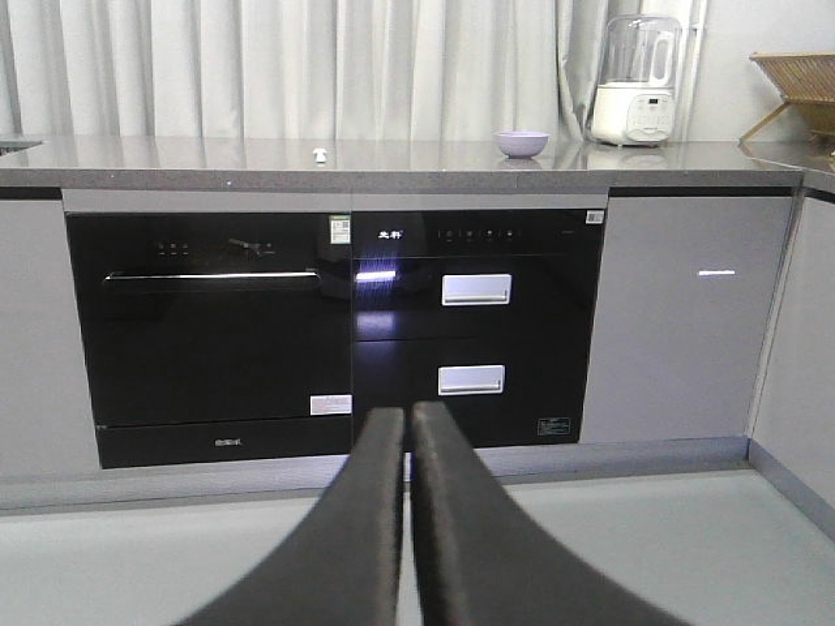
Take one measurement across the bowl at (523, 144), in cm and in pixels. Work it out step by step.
Physical size ~ 11.5 cm
Opposite edges: (497, 144), (546, 144)
Apparent size = 546 - 497 = 49 px
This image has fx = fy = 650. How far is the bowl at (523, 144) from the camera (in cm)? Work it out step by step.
Depth = focal length * physical size / apparent size = 650 * 11.5 / 49 = 152.6 cm
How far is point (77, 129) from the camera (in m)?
1.884
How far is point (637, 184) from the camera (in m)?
1.452
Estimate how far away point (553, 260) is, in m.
1.505
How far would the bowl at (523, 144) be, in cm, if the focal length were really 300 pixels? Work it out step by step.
Depth = focal length * physical size / apparent size = 300 * 11.5 / 49 = 70.4 cm
